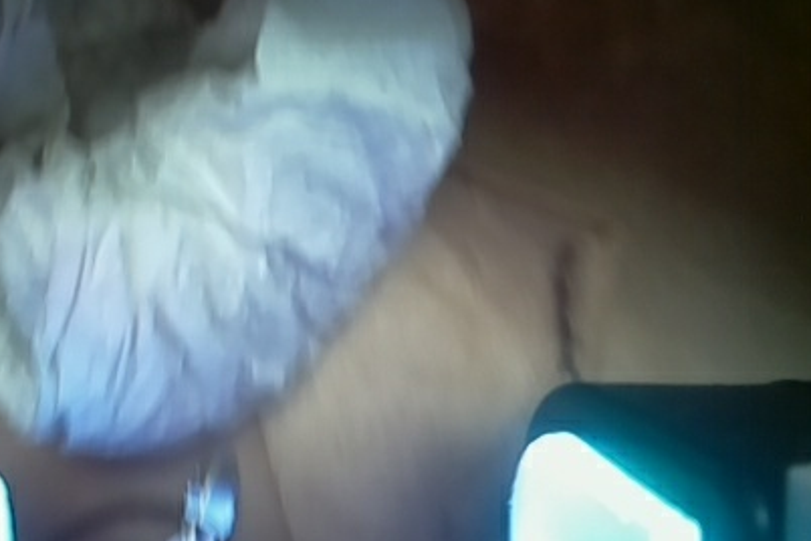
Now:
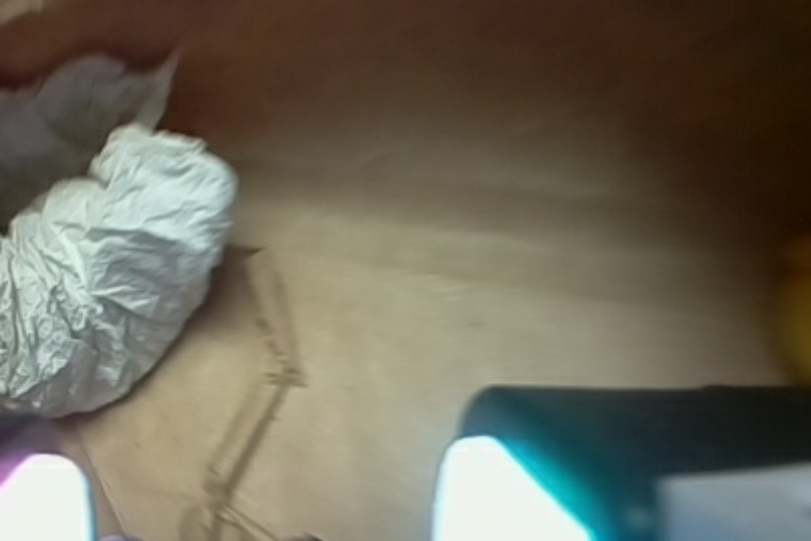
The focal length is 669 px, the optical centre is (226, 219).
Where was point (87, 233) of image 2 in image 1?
moved
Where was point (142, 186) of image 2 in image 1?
moved
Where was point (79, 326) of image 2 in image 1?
moved
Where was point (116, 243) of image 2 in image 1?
moved
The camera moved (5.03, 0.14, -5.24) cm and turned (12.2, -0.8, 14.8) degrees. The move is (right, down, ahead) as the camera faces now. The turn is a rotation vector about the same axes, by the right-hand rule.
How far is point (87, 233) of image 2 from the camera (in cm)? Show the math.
Same point in image 1: it moved, so can't triangulate
Estimated depth ≈ 12.0 cm
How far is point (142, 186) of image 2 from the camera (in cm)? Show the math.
Same point in image 1: it moved, so can't triangulate
Estimated depth ≈ 12.2 cm
